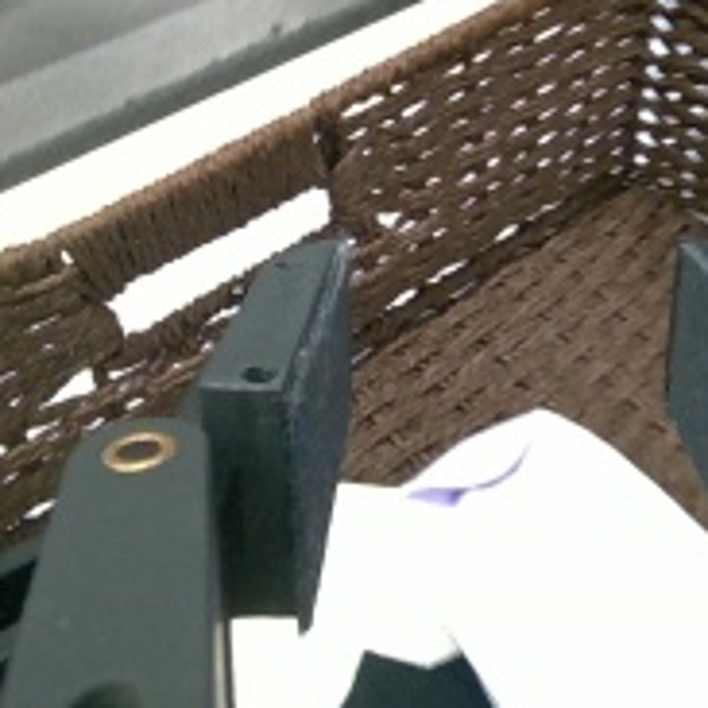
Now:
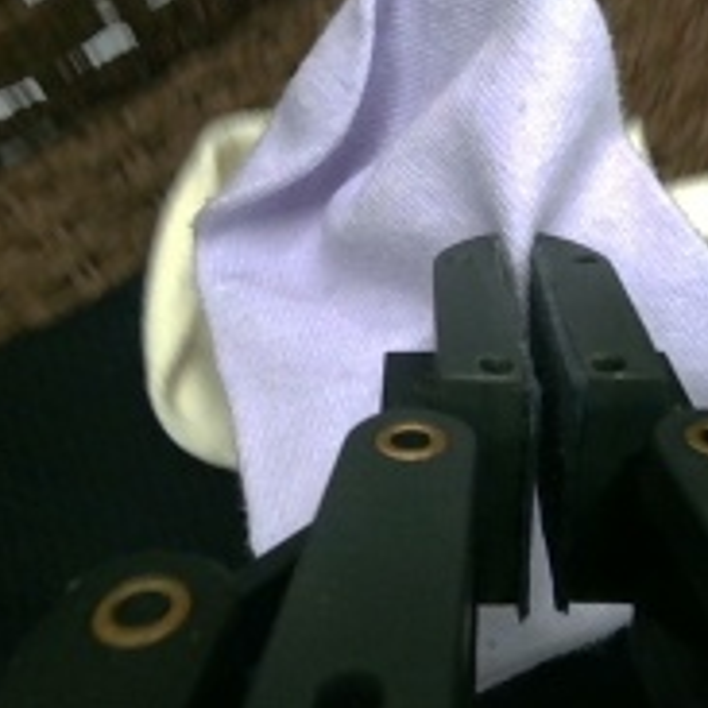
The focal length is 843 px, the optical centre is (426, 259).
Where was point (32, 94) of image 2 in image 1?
hidden
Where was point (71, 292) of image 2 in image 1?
hidden
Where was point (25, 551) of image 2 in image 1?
out of view
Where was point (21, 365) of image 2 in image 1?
hidden
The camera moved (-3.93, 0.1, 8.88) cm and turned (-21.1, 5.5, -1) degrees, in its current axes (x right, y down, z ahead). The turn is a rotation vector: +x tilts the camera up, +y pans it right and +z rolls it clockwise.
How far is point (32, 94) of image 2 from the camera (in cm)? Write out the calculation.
In image 1: hidden, so can't triangulate
Estimated depth ≈ 19.6 cm
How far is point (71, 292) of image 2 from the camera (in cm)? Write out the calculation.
In image 1: hidden, so can't triangulate
Estimated depth ≈ 18.6 cm
